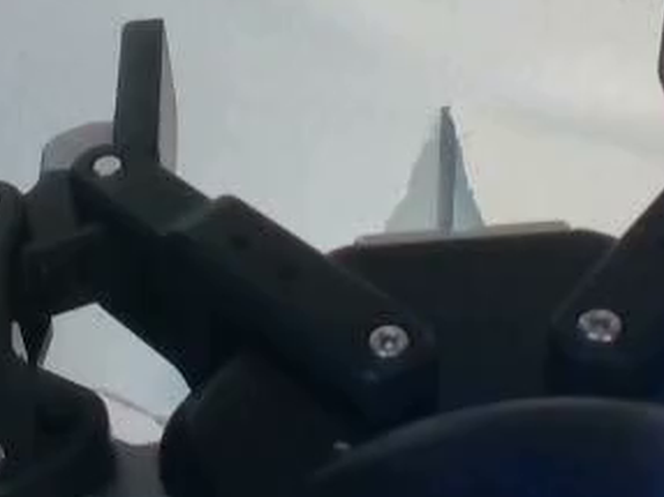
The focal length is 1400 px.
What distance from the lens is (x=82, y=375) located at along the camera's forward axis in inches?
33.49

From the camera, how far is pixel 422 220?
758 millimetres

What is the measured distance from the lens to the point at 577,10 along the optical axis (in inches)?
25.99

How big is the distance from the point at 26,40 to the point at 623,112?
0.967ft

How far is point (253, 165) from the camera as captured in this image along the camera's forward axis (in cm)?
72.7

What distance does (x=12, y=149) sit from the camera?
28.18 inches

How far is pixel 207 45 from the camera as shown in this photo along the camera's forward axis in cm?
66.8

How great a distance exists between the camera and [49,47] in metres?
0.667

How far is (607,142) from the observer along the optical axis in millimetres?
722

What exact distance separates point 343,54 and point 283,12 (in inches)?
1.51

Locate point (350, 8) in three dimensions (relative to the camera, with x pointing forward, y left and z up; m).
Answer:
(0.655, -0.009, 0.112)

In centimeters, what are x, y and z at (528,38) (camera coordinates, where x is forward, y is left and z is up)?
(67.2, -9.3, 10.0)

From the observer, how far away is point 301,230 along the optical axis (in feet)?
2.500

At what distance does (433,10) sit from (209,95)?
119 millimetres

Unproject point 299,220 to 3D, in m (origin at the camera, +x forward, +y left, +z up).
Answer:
(0.756, 0.017, 0.015)
